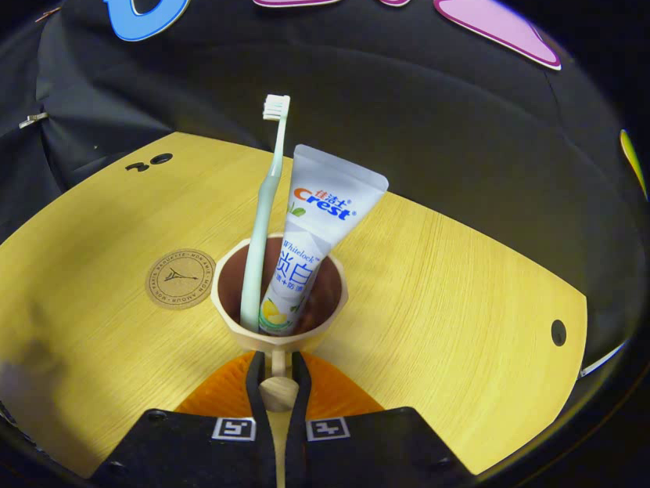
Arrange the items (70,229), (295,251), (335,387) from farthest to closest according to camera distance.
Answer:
1. (70,229)
2. (295,251)
3. (335,387)

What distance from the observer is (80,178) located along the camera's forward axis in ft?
1.775

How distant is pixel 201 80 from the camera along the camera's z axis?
323 millimetres

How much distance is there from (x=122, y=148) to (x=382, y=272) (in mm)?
830

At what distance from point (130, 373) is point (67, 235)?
1.068 feet

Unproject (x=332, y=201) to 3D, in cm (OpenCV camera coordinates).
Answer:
(0.3, -1.9, 10.0)

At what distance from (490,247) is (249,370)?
1.293 ft

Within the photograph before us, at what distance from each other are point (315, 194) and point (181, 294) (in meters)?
0.227

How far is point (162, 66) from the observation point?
297 millimetres

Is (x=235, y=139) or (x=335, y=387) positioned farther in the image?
(x=235, y=139)

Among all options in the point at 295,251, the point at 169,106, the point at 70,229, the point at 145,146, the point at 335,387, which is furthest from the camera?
the point at 145,146

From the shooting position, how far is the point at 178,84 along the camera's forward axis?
0.345 m

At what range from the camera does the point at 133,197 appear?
355 millimetres

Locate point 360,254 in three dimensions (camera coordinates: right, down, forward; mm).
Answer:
(45, 15, 310)

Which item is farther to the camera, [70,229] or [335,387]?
[70,229]

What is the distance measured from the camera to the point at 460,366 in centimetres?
21.5

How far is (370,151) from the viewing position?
34.8 centimetres

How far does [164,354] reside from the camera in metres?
0.191

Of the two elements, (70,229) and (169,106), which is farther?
(169,106)

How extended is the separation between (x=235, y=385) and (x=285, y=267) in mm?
68

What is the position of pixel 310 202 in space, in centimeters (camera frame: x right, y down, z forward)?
(-0.6, -2.0, 10.5)

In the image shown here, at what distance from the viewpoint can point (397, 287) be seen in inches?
11.08

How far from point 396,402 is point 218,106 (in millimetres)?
579
